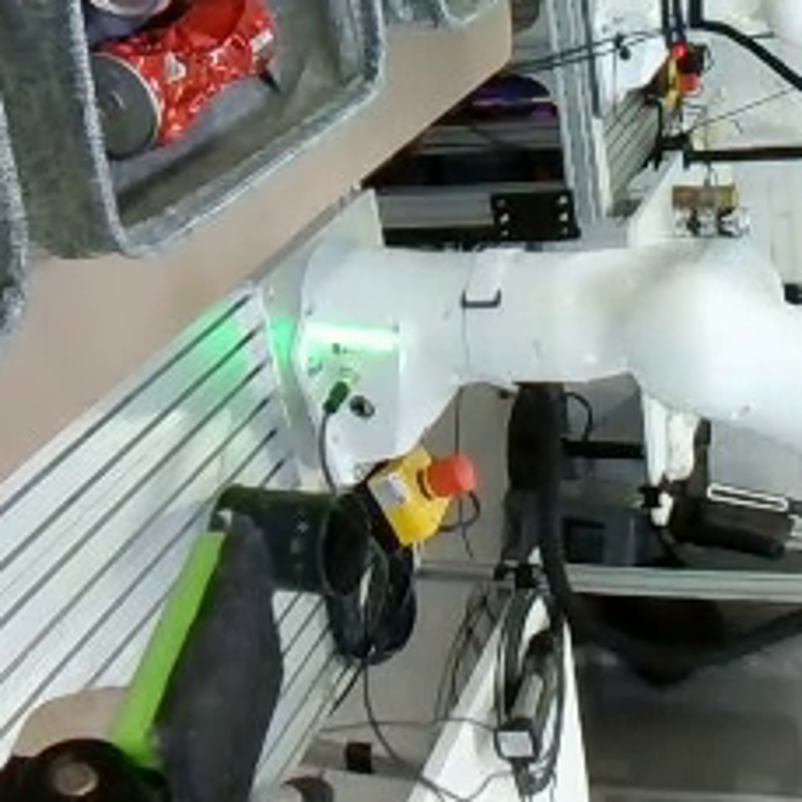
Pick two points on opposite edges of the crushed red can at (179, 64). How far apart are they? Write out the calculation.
Actual size ≈ 4.4 cm
Opposite edges: (158, 26), (204, 109)
Apparent size = √((204 - 158)² + (109 - 26)²) = 95 px
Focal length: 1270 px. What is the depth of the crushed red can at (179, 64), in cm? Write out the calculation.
Depth = focal length · actual size / apparent size = 1270 · 4.4 / 95 = 58.8 cm
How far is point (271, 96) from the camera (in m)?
0.70
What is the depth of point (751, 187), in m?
4.05
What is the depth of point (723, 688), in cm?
366.2
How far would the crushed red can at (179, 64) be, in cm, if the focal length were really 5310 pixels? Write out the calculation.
Depth = focal length · actual size / apparent size = 5310 · 4.4 / 95 = 245.9 cm
